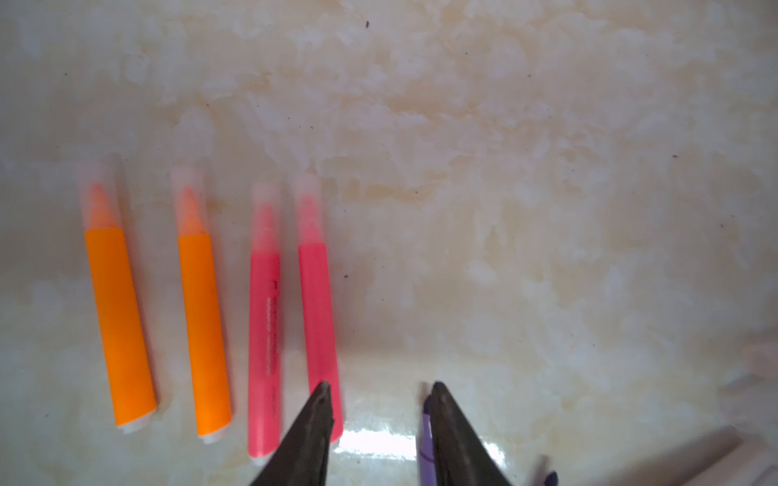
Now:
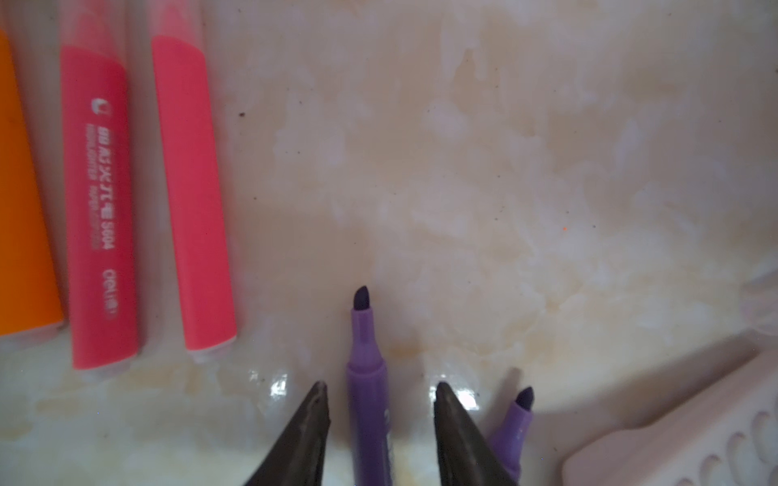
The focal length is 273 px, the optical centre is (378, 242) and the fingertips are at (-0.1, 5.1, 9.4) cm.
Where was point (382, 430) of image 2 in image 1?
out of view
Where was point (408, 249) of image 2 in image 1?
[458, 364]
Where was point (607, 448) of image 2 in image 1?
out of view
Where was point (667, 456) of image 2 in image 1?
out of view
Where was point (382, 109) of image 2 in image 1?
[437, 268]
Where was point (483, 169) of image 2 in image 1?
[508, 306]
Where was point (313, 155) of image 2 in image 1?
[391, 301]
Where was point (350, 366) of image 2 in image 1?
[421, 453]
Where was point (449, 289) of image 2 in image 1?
[489, 393]
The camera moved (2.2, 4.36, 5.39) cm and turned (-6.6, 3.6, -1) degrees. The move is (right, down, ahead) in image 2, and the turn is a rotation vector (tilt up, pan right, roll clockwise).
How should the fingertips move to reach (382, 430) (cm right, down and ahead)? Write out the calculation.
Same point in image 1: out of view, so can't triangulate
Depth by eye ≈ 9.5 cm
Right of the camera ≈ 0.1 cm
Down from the camera ≈ 6.1 cm
Offset = (right, down, depth) - fingertips = (0.1, 6.1, 9.5) - (-0.1, 5.1, 9.4) = (0.2, 1.0, 0.1) cm
Between the fingers? yes
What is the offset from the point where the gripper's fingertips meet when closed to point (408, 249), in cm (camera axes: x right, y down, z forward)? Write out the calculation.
Same point in image 1: (458, 364)
Lens distortion: small, but non-square pixels can throw off triangulation
Depth by eye ≈ 10.6 cm
Right of the camera = (x - centre x) · depth / focal length = (408 - 378) · 10.6 / 273 = 1.2 cm
Down from the camera = (y - centre y) · depth / focal length = (249 - 242) · 10.6 / 273 = 0.3 cm
Offset = (right, down, depth) - fingertips = (1.2, 0.3, 10.6) - (-0.1, 5.1, 9.4) = (1.3, -4.8, 1.2) cm
Between the fingers? no
